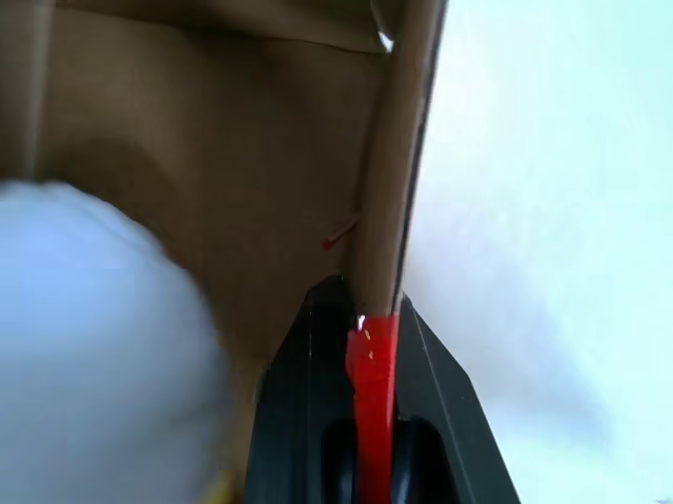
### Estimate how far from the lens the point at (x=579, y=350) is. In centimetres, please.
10.1

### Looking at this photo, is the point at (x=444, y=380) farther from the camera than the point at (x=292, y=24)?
no

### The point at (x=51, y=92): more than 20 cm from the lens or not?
no

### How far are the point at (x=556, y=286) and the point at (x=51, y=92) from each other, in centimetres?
15.1

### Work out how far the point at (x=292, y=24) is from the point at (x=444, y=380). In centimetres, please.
9.9

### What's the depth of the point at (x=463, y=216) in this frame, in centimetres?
11.3

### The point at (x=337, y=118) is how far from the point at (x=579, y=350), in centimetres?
8.7

